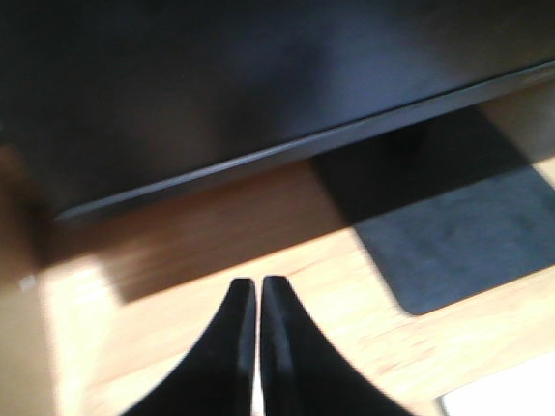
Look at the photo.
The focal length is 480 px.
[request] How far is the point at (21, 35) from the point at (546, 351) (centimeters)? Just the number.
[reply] 36.1
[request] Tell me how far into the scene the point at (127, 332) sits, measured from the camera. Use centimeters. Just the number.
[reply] 36.8
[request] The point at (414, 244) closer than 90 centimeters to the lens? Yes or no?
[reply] yes
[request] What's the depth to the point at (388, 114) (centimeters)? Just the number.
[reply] 25.6
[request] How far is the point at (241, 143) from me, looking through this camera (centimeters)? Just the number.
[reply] 23.7
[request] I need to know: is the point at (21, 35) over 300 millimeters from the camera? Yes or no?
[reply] no
